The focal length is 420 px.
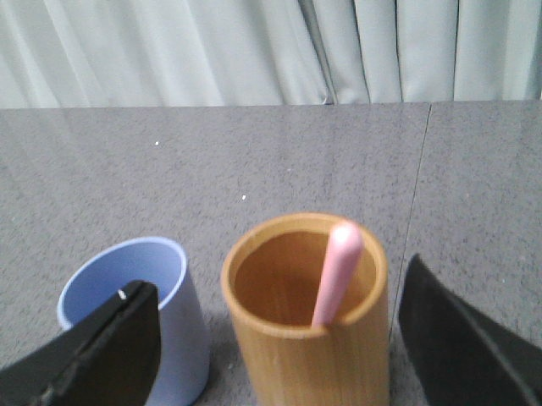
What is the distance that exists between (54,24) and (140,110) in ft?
0.692

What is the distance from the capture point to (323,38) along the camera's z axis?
61.9 cm

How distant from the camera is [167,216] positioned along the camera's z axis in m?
0.500

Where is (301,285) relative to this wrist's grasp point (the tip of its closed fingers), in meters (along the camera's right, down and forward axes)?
(0.018, 0.026, 0.145)

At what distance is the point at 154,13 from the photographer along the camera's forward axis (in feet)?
2.327

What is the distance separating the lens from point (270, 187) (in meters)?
0.511

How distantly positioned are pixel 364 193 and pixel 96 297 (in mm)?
297

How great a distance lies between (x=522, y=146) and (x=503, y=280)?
0.721ft

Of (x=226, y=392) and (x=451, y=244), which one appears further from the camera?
(x=451, y=244)

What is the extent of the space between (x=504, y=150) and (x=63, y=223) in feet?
1.762

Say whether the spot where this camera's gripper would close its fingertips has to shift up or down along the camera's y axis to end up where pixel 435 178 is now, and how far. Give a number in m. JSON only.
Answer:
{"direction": "up", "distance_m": 0.049}

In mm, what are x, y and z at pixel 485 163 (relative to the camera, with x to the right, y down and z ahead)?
(244, -33, 471)

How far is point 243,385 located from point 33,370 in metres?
0.253

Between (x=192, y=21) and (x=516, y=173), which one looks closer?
(x=516, y=173)

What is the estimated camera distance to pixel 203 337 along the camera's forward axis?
285mm

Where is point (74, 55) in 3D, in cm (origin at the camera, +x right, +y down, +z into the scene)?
(-37.2, -26.5, 80.9)

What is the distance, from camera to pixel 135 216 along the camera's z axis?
1.675ft

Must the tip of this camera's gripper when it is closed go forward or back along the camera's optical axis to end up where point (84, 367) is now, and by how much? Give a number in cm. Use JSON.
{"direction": "back", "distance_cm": 4.1}

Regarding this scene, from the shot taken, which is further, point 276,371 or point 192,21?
point 192,21

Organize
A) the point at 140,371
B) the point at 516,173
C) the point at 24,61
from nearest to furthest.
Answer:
the point at 140,371, the point at 516,173, the point at 24,61

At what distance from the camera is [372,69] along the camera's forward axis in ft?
2.048

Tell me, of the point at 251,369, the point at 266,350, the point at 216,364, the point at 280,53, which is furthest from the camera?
the point at 280,53

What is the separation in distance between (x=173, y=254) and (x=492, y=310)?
0.239 metres

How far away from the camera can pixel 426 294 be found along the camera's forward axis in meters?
0.098

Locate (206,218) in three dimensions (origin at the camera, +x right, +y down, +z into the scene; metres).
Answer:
(-0.072, 0.029, 0.481)

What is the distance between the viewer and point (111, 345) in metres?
0.087

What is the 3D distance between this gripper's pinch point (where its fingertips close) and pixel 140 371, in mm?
39
